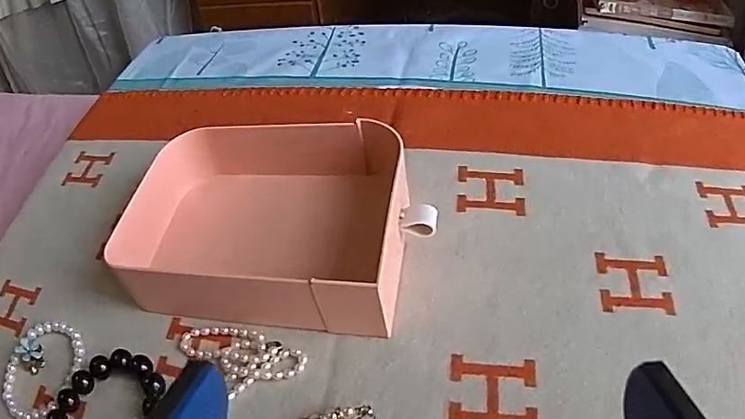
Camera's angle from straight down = 44 deg
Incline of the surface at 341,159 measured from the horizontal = 86 deg
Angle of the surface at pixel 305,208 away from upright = 89 deg
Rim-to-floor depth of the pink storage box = 5 cm
